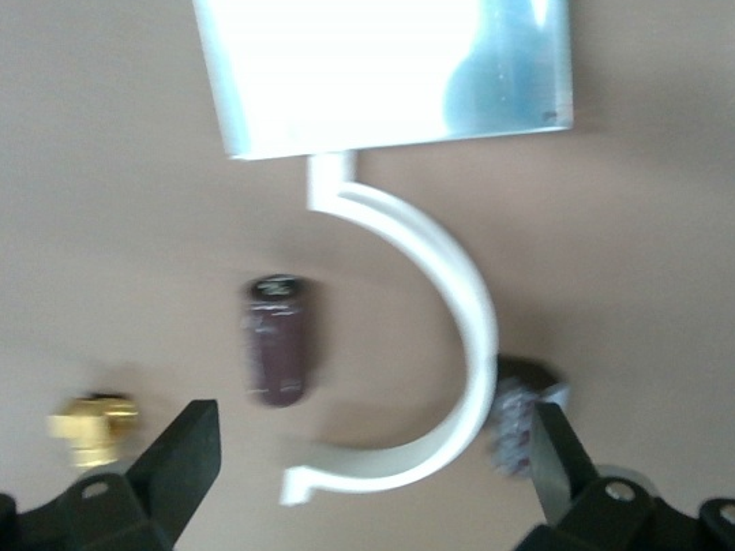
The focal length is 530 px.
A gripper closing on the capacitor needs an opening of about 0.028 metres.
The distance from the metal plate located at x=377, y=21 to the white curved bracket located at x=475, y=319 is 0.127 metres.
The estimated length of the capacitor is 0.065 metres.
